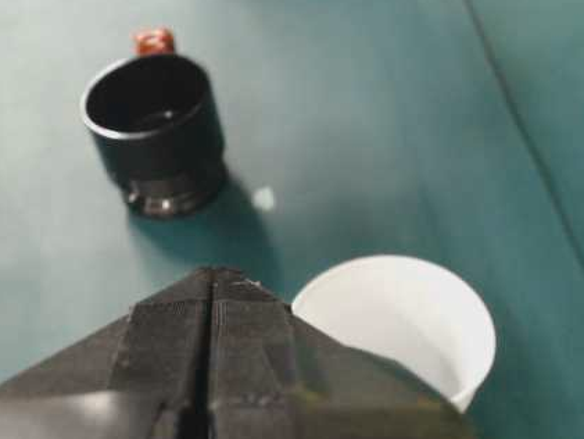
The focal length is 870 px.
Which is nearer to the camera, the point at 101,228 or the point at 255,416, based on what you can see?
the point at 255,416

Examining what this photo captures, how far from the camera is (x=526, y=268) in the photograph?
439 mm

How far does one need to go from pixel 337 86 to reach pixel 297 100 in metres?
0.027

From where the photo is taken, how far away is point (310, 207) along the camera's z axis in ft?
1.611

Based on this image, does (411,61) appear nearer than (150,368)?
No

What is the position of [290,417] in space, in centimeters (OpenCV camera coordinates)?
(0.0, 1.5, 6.6)

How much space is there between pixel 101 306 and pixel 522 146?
252mm

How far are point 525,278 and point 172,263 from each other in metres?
0.185

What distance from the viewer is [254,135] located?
1.780ft

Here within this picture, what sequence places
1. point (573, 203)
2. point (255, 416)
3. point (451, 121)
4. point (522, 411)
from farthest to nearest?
point (451, 121) > point (573, 203) > point (522, 411) > point (255, 416)

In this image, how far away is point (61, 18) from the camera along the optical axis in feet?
2.221

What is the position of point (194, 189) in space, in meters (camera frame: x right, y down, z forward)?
(-0.055, -0.017, 0.493)

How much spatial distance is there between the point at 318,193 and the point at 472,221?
8.8 cm

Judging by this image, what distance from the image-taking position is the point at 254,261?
0.467m

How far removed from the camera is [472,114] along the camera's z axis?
1.735 ft

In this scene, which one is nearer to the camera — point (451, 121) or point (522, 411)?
point (522, 411)

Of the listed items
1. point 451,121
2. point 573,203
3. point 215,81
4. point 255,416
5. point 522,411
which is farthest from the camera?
point 215,81

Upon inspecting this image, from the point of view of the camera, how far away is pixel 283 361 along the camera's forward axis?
81 mm

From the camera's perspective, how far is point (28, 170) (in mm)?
550

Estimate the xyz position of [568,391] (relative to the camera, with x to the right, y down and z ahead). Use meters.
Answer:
(0.123, 0.076, 0.385)

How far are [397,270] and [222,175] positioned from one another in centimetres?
17.5

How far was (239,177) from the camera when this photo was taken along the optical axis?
51.7 cm

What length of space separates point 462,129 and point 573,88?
75 mm
